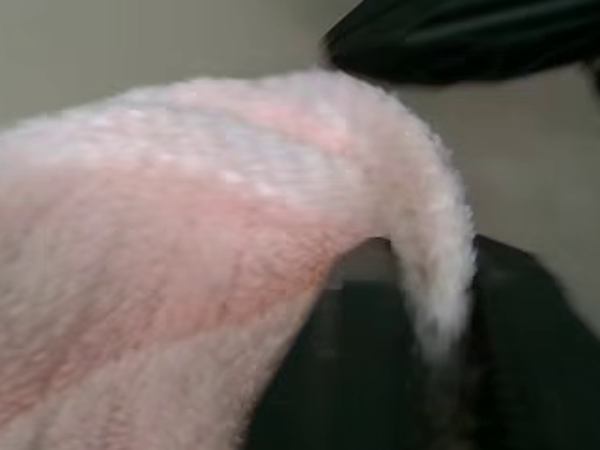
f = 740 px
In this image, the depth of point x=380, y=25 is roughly 18 centimetres.
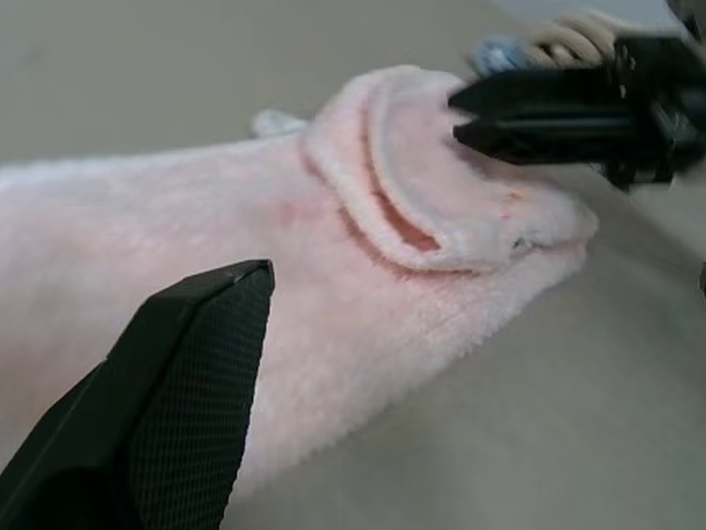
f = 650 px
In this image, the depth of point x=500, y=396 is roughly 22 centimetres.
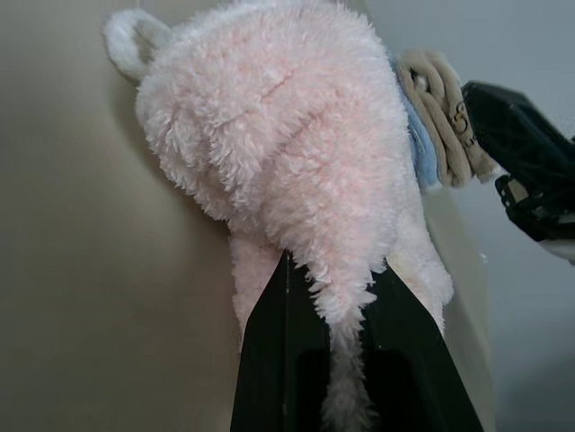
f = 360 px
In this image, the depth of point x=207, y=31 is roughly 9 centimetres.
